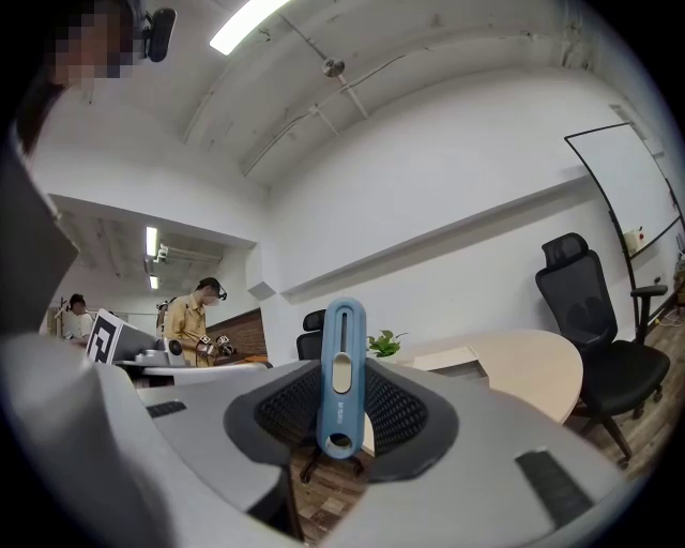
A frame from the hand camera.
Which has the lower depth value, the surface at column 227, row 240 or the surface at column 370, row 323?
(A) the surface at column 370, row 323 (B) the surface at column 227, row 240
(A) the surface at column 370, row 323
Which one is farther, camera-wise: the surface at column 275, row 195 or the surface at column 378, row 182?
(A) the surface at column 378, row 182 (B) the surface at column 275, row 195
(B) the surface at column 275, row 195
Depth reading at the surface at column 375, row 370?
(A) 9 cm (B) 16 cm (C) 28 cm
(A) 9 cm
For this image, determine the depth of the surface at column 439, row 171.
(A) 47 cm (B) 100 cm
(B) 100 cm
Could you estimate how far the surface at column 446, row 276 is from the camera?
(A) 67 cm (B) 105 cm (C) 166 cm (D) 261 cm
(B) 105 cm
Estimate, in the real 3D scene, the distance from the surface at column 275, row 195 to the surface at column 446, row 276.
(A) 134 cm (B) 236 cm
(B) 236 cm
